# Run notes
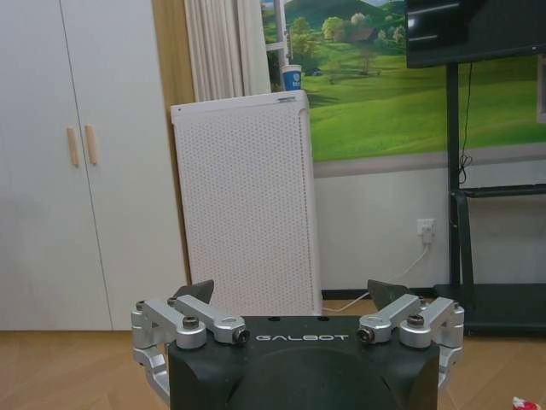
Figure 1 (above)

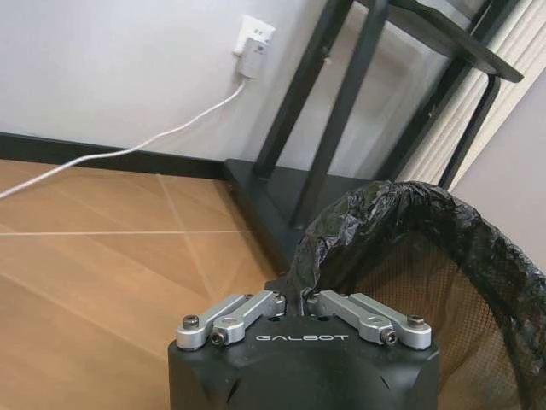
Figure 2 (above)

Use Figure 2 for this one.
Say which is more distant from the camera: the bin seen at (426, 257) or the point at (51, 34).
The point at (51, 34)
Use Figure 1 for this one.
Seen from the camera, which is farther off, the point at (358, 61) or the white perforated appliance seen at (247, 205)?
The point at (358, 61)
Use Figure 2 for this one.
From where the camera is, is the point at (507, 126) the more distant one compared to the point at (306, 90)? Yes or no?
Yes
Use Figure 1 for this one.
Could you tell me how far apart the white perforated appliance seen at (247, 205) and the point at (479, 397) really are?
3.4 ft
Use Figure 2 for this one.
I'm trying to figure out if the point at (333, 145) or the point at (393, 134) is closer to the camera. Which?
The point at (333, 145)
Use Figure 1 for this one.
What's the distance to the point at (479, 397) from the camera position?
3.5 ft
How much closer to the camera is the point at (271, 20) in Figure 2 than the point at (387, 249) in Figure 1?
3.4 ft
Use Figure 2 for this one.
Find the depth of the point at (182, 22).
2.3 ft
